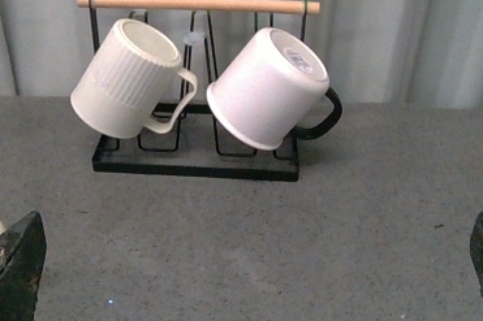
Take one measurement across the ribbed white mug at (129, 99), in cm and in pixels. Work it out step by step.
Physical size ≈ 11.5 cm
Endpoints: (108, 134), (167, 38)
Size in pixels = √((167 − 108)² + (134 − 38)²) = 113 px
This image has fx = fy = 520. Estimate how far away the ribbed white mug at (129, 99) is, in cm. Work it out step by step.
Depth = focal length × physical size ÷ size in pixels = 520 × 11.5 ÷ 113 = 52.9 cm
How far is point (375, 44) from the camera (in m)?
0.68
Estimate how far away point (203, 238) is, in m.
0.48
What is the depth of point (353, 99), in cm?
72.7
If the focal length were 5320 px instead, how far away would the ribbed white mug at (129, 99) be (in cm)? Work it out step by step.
Depth = focal length × physical size ÷ size in pixels = 5320 × 11.5 ÷ 113 = 541.4 cm
